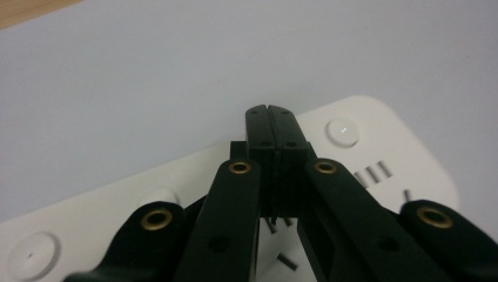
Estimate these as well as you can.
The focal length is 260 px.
### For the white power strip to have a smaller x coordinate than the round button at pixel (343,133), which way must the x-axis increase across the image: right or left?
Right

### If someone who confuses left with right were asked to point at the object on the left here, which would they point at, the white power strip or the round button at pixel (343,133)?
The round button

